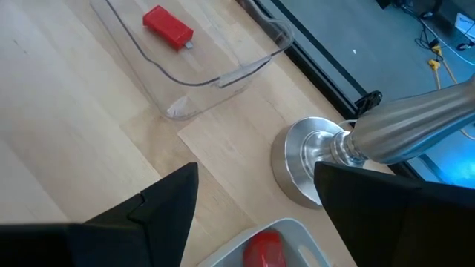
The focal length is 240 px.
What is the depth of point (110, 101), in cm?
29.1
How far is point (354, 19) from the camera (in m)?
2.06
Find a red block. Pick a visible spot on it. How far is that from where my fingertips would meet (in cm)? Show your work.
Where the fingertips would meet: pixel (259, 173), depth: about 10.9 cm
Red block: pixel (162, 22), depth: about 33.4 cm
Forward = object depth - fingertip depth = 33.4 - 10.9 = 22.5 cm
Right of the fingertips: about -11.4 cm
Down from the fingertips: about -17.1 cm
Straight-line distance = sqrt(forward^2 + right^2 + down^2) = sqrt(22.5^2 + (-11.4)^2 + (-17.1)^2) = 30.5 cm
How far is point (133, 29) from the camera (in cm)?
33.7
